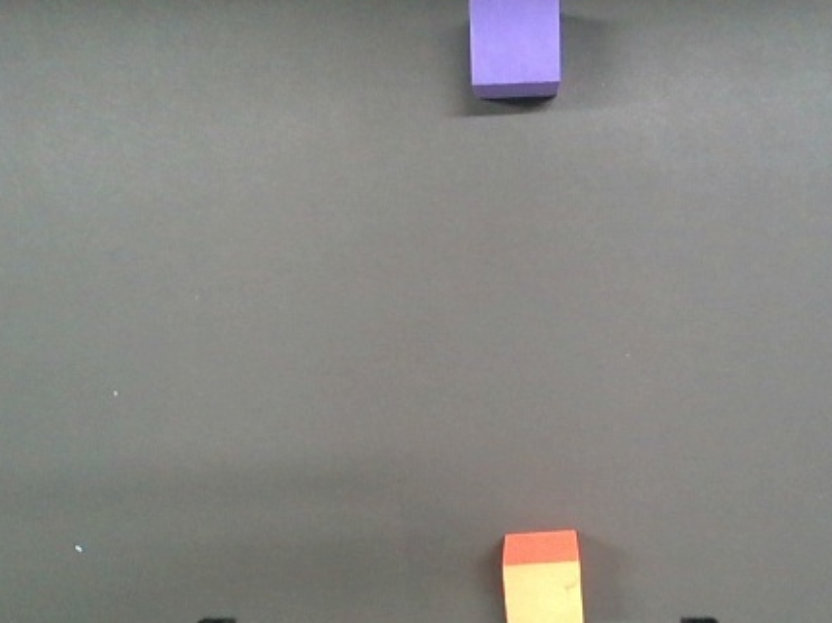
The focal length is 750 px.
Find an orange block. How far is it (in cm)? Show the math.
Position in the image: (542, 587)
Edges: (502, 584), (581, 584)
Size in pixels = 581 − 502 = 79 px
Real size ≈ 6.3 cm
Distance = focal length × real size / size in pixels = 750 × 6.3 / 79 = 59.8 cm
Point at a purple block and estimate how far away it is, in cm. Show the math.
Position in the image: (513, 41)
Edges: (469, 45), (562, 45)
Size in pixels = 562 − 469 = 93 px
Real size ≈ 6.4 cm
Distance = focal length × real size / size in pixels = 750 × 6.4 / 93 = 51.6 cm
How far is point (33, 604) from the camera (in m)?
0.680
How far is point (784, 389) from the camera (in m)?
0.610
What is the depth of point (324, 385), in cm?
62.6
